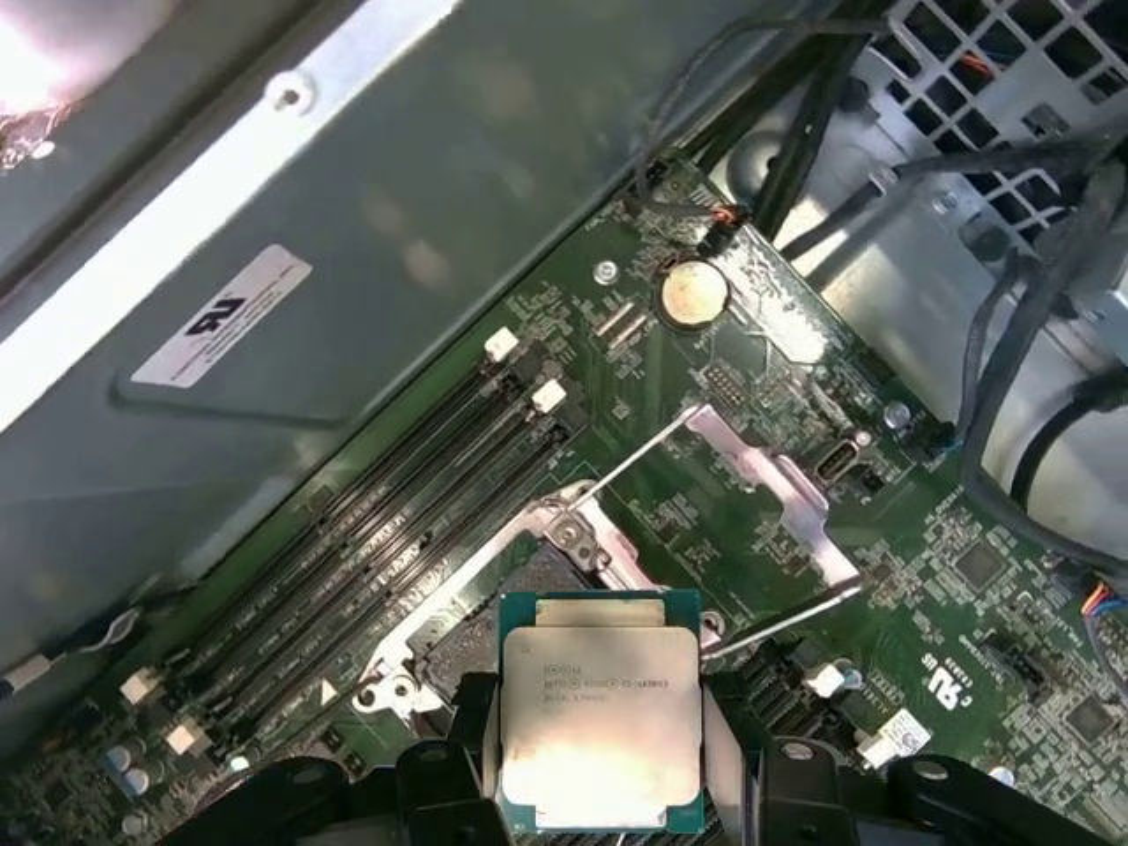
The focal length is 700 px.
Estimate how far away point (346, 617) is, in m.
0.218
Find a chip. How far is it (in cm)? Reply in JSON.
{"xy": [593, 732], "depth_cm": 14.9}
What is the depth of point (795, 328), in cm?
21.8
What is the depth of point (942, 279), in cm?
23.1
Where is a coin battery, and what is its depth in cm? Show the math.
Location: (691, 295)
Opposite edges: (667, 321), (718, 270)
Size in pixels = sqrt((718 - 667)**2 + (321 - 270)**2) = 72 px
Real size ~ 2.2 cm
Distance from the camera = focal length * real size / size in pixels = 700 * 2.2 / 72 = 21.4 cm
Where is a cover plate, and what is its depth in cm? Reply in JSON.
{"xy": [797, 508], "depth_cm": 21.6}
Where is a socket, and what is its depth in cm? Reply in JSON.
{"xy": [541, 573], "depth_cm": 21.4}
